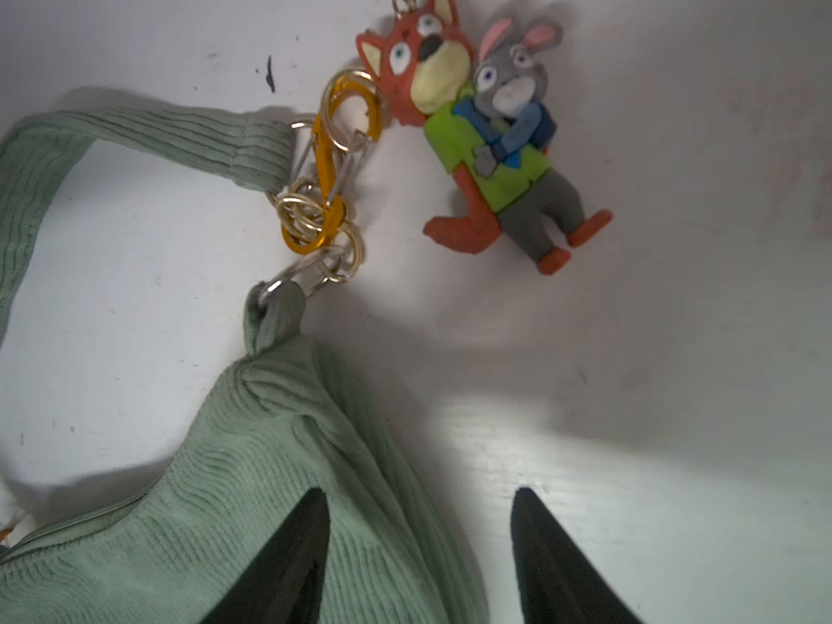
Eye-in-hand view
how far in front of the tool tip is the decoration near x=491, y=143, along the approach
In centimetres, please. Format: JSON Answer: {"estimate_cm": 3.6}
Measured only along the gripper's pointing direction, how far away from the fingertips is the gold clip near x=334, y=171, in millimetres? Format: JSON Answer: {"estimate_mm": 59}
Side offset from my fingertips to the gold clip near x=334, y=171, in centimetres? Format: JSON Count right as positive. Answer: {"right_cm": -2.8}
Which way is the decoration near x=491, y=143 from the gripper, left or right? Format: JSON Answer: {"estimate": "right"}
